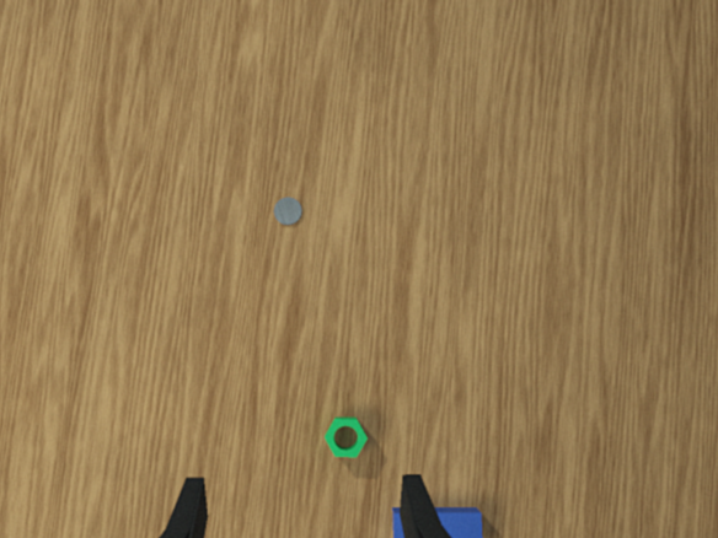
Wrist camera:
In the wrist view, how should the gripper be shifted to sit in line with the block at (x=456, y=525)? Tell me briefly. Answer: The move is 4.1 inches right and 7.6 inches down.
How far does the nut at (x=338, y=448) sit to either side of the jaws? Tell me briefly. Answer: Probably 1.0 inches right.
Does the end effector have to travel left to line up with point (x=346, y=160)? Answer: Nope
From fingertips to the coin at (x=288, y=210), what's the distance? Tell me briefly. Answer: I estimate 12.0 inches.
